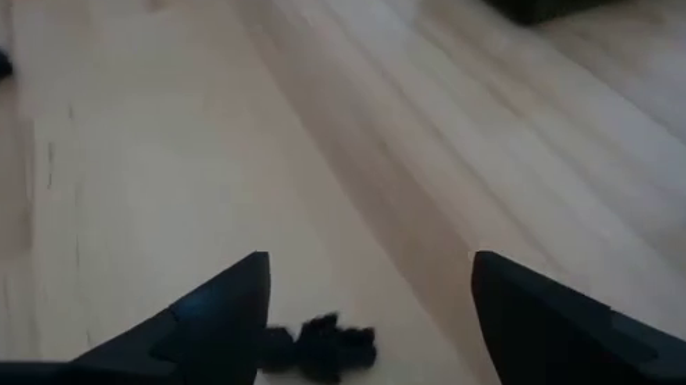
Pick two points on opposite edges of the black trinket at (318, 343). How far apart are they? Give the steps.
Physical span ≈ 1.9 cm
Edge pixels: (318, 317), (318, 382)
Span in the image = 382 − 317 = 65 px
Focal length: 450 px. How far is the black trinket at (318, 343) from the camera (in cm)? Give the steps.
Distance from the camera = focal length × physical span / span in the image = 450 × 1.9 / 65 = 13.2 cm
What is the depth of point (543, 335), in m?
0.076
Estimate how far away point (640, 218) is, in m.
0.167
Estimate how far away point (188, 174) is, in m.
0.177
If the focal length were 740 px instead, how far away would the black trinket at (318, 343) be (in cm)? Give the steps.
Distance from the camera = focal length × physical span / span in the image = 740 × 1.9 / 65 = 21.6 cm
